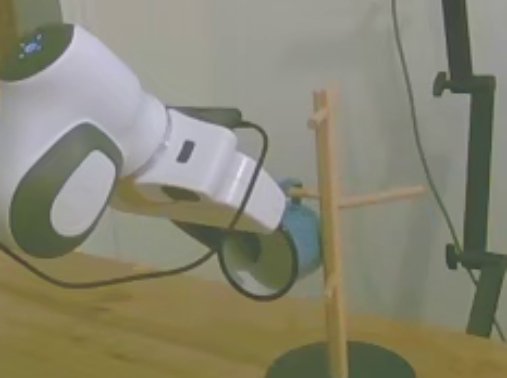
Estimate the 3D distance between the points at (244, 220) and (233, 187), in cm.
4.8
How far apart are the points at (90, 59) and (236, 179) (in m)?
0.164
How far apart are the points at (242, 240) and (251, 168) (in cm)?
11.9
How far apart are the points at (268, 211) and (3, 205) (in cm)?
23.4
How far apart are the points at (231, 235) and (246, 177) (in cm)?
11.8
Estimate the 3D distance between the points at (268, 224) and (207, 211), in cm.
6.0
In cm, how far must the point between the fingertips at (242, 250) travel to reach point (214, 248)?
3.0
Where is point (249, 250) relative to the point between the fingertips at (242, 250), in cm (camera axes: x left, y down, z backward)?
-0.1, -0.5, 4.2
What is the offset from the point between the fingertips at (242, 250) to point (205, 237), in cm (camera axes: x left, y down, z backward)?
3.9, -1.5, 1.5
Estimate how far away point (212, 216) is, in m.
0.768
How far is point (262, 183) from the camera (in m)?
0.723
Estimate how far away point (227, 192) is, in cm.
70.7
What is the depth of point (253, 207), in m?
0.715
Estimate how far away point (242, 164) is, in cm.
71.7
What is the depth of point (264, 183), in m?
0.725
